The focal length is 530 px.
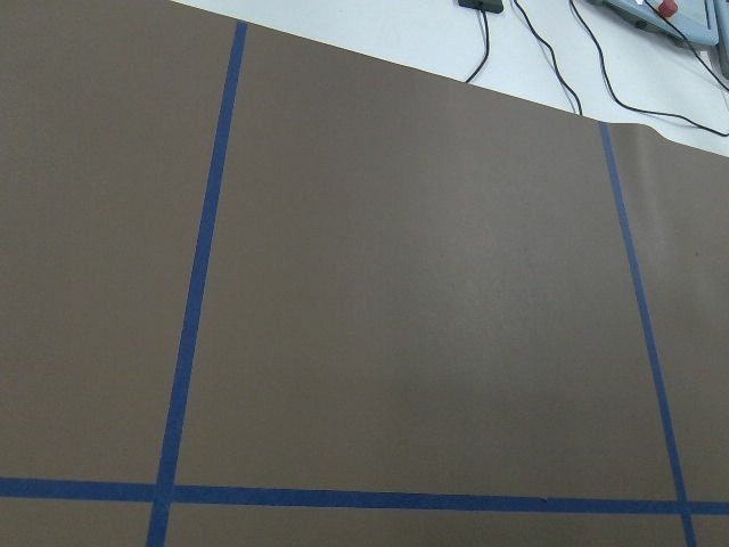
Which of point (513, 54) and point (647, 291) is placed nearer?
point (647, 291)

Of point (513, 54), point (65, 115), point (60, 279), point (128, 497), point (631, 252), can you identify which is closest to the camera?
point (128, 497)

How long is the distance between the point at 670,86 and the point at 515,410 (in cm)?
72.0

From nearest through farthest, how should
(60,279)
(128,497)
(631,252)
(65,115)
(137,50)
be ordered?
(128,497), (60,279), (65,115), (137,50), (631,252)

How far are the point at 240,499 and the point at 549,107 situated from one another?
491 mm

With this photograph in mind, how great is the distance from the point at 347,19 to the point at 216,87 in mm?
307

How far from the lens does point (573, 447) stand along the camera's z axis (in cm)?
42.0

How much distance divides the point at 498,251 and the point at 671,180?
26.7 cm

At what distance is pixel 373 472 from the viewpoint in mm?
362

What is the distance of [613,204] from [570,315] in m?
0.151

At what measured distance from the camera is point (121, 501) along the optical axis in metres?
0.310

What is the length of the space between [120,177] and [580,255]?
15.95 inches

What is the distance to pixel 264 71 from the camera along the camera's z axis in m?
0.468

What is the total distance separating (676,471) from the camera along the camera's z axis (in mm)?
442

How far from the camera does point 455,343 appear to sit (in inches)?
16.64

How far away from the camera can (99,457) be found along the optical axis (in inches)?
12.40

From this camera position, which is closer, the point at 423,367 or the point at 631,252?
the point at 423,367

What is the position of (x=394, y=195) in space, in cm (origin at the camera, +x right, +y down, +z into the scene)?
(2.6, -7.0, 46.1)

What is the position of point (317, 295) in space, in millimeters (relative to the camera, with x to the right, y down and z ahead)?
(-36, 15, 401)

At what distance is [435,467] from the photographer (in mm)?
377

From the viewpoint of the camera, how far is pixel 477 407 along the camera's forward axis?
16.02 inches

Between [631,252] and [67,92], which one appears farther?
[631,252]

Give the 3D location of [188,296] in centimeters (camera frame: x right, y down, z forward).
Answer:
(-12.3, 1.5, 36.9)
